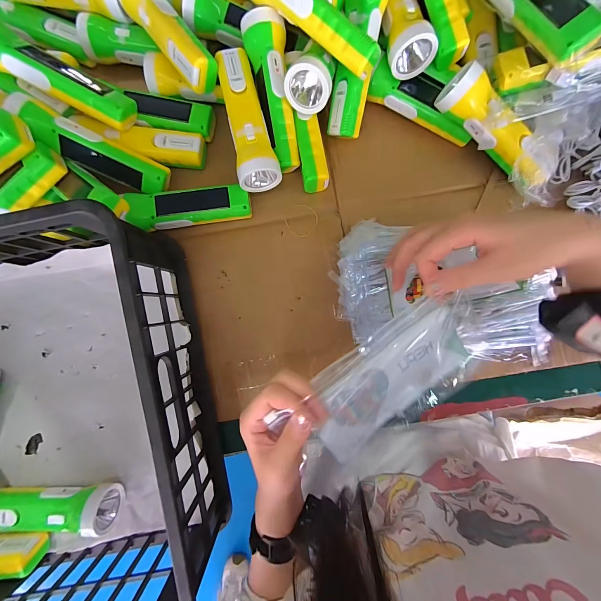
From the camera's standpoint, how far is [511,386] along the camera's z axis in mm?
383

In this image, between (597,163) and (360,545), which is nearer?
(360,545)

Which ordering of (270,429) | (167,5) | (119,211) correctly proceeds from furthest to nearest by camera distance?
(167,5) > (119,211) > (270,429)

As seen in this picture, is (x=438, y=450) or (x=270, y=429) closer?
(x=270, y=429)

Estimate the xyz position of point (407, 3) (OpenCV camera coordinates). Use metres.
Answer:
(0.123, -0.342, 0.327)

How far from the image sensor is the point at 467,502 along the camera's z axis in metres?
0.280

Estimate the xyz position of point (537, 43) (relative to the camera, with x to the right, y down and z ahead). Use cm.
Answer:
(25.4, -27.6, 30.4)

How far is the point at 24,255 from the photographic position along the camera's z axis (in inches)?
12.96

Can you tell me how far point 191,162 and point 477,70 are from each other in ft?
1.167

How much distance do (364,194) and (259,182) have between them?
0.146m

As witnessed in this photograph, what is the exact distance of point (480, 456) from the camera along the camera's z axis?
15.58 inches

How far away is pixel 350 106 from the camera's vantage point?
0.352m

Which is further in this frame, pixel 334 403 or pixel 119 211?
pixel 119 211

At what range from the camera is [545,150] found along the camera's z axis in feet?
1.115

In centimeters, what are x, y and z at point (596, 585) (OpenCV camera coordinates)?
(19.9, 19.1, 19.1)

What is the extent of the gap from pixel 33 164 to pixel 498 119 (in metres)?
0.525

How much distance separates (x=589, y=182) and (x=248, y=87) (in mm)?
450

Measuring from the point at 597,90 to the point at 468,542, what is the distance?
0.480 metres

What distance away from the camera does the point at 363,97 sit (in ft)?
1.166

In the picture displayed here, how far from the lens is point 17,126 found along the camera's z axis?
11.64 inches

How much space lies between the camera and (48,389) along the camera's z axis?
37.6 cm

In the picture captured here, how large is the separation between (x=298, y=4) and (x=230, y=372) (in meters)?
0.426

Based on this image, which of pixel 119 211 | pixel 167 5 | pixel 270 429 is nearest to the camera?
pixel 270 429
